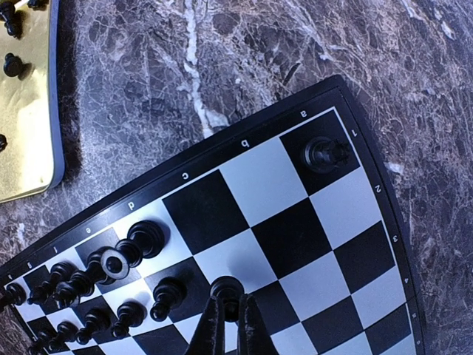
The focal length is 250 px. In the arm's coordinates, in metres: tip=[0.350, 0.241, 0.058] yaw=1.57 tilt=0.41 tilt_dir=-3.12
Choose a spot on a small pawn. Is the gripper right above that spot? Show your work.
Small pawn: pixel (170, 292)
Going straight down, the gripper lands at: (230, 306)
Gap right in the picture ~ -0.031 m
Gap up in the picture ~ -0.006 m (measured in the arm's xy plane; from this camera angle, the point appears above the landing spot)
Picture right, in the arm's axes = (cos(yaw), sin(yaw)) = (cos(1.57), sin(1.57)) = (0.001, 1.000)
Picture up, in the arm's axes = (-sin(yaw), cos(yaw)) = (-1.000, 0.001)
Move = gap right * picture right + gap up * picture up = -0.031 * (0.001, 1.000) + (-0.006) * (-1.000, 0.001) = (0.006, -0.031) m
Goal = tip + move = (0.350, 0.241) + (0.006, -0.031) = (0.356, 0.210) m
Length of the move = sqrt(0.006**2 + (-0.031)**2) = 0.032 m
Lined up (within 0.02 m)? 0.032 >= 0.02, so no
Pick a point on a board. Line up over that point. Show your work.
Board: pixel (314, 243)
Going straight down, the gripper lands at: (230, 306)
Gap right in the picture ~ 0.041 m
Gap up in the picture ~ 0.018 m
Picture right, in the arm's axes = (cos(yaw), sin(yaw)) = (cos(1.57), sin(1.57)) = (0.001, 1.000)
Picture up, in the arm's axes = (-sin(yaw), cos(yaw)) = (-1.000, 0.001)
Move = gap right * picture right + gap up * picture up = 0.041 * (0.001, 1.000) + 0.018 * (-1.000, 0.001) = (-0.018, 0.041) m
Goal = tip + move = (0.350, 0.241) + (-0.018, 0.041) = (0.332, 0.282) m
Length of the move = sqrt((-0.018)**2 + 0.041**2) = 0.045 m
Lined up before the move (within 0.02 m)? 0.045 >= 0.02, so no
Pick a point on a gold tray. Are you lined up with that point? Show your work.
Gold tray: pixel (32, 160)
Going straight down, the gripper lands at: (230, 306)
Gap right in the picture ~ -0.136 m
Gap up in the picture ~ 0.063 m
Picture right, in the arm's axes = (cos(yaw), sin(yaw)) = (cos(1.57), sin(1.57)) = (0.001, 1.000)
Picture up, in the arm's axes = (-sin(yaw), cos(yaw)) = (-1.000, 0.001)
Move = gap right * picture right + gap up * picture up = -0.136 * (0.001, 1.000) + 0.063 * (-1.000, 0.001) = (-0.063, -0.136) m
Goal = tip + move = (0.350, 0.241) + (-0.063, -0.136) = (0.287, 0.105) m
Length of the move = sqrt((-0.063)**2 + (-0.136)**2) = 0.150 m
Lined up (within 0.02 m)? 0.150 >= 0.02, so no
